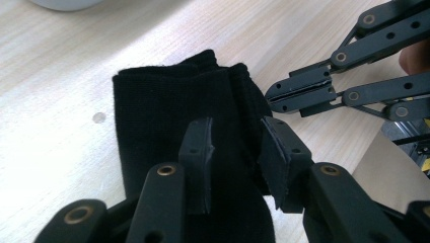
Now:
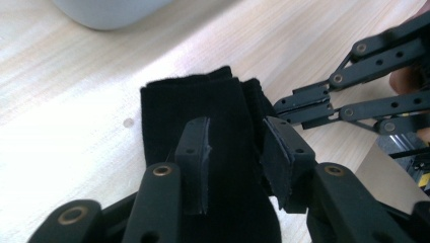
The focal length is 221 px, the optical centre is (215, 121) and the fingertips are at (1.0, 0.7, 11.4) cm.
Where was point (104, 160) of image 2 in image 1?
[74, 160]
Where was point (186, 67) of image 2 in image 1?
[164, 52]
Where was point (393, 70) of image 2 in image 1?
[407, 45]
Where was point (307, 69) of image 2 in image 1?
[305, 51]
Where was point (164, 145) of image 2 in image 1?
[147, 142]
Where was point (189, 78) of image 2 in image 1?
[171, 67]
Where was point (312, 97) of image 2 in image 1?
[312, 80]
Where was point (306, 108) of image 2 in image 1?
[305, 93]
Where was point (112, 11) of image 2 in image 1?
out of view
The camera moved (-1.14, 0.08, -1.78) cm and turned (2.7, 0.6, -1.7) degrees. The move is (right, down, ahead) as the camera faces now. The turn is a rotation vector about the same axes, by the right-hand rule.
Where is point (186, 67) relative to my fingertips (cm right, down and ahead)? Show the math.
Match in image 1: (164, 52)
Lens distortion: small
Corrected for the turn = (164, 52) rotated by (-2.7, -0.6, 1.7) degrees = (164, 62)
Shift in x = 164 - 186 = -22 px
Pixels from centre = 164 - 215 = -51 px
Depth = (focal length × move right - pixels from centre × move ahead) / shift = (221 × (-1.14) - (-51) × (-1.78)) / (-22) = (-251.94 - 90.78) / (-22) = -342.72 / (-22) = 15.6 cm
Right of the camera = (x - centre x) × depth / focal length = (186 - 215) × 15.6 / 221 = -2.0 cm
Down from the camera = (y - centre y) × depth / focal length = (67 - 121) × 15.6 / 221 = -3.8 cm
Offset = (right, down, depth) - fingertips = (-2.0, -3.8, 15.6) - (1.0, 0.7, 11.4) = (-3.0, -4.5, 4.2) cm
If I closed now, would that point be between the fingertips? no
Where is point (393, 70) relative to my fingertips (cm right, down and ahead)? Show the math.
Match in image 1: (407, 45)
Lens distortion: small
Corrected for the turn = (407, 45) rotated by (-2.7, -0.6, 1.7) degrees = (402, 63)
Shift in x = 402 - 393 = 9 px, too small to triangulate
Depth ≈ 13.8 cm
Right of the camera ≈ 11.3 cm
Down from the camera ≈ -3.3 cm
Offset = (right, down, depth) - fingertips = (11.3, -3.3, 13.8) - (1.0, 0.7, 11.4) = (10.3, -4.0, 2.4) cm
If I closed now, would that point be between the fingertips? no
